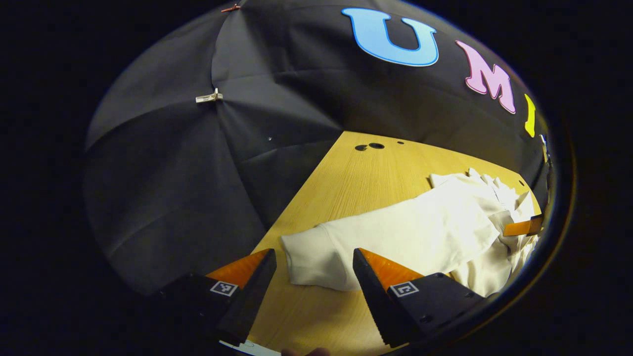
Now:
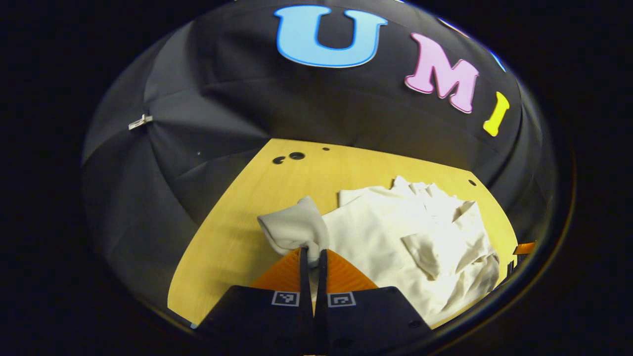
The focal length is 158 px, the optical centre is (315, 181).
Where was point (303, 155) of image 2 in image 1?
[382, 146]
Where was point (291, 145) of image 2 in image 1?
[366, 137]
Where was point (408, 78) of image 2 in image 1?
[467, 79]
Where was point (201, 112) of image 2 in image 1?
[275, 98]
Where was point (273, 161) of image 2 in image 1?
[355, 148]
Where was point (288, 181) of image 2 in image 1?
[378, 165]
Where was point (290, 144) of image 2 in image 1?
[365, 136]
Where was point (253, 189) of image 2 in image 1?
[345, 169]
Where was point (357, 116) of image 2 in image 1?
[430, 112]
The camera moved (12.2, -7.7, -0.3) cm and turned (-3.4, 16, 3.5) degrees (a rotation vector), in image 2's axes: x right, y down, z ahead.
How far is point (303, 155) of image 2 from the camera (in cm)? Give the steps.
Same point in image 1: (382, 146)
Lens distortion: too large to triangulate
Depth by eye ≈ 54.5 cm
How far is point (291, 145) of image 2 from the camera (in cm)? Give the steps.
Same point in image 1: (366, 137)
Lens distortion: too large to triangulate
Depth by eye ≈ 61.6 cm
